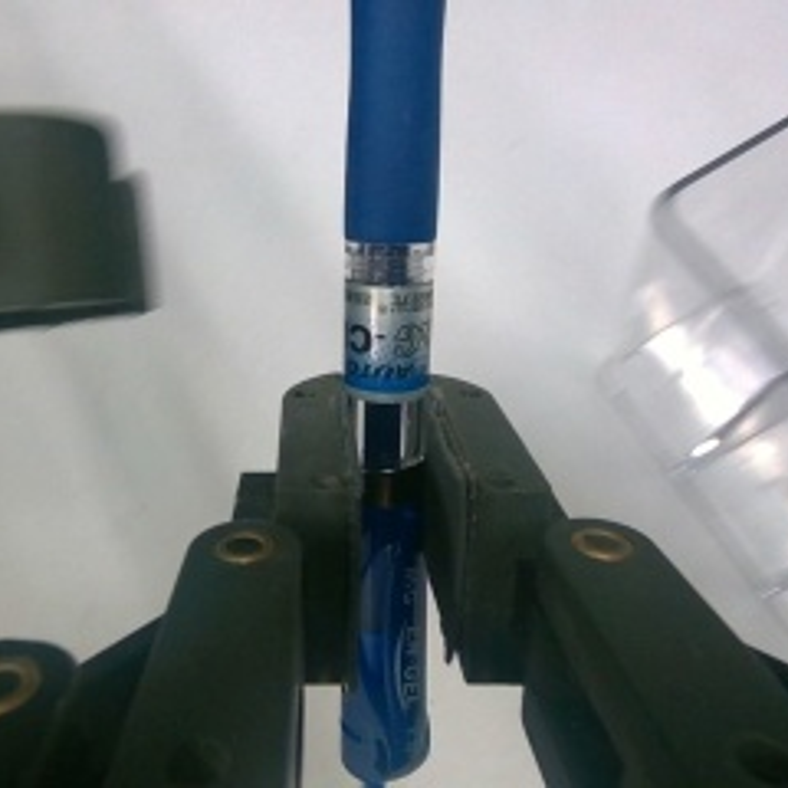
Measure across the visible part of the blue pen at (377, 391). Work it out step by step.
Actual size ≈ 1.0 cm
Edge pixels: (348, 391), (424, 392)
Apparent size = sqrt((424 - 348)^2 + (392 - 391)^2) = 76 px
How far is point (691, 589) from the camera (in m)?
0.065
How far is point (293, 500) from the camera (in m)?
0.077
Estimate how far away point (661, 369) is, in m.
0.235
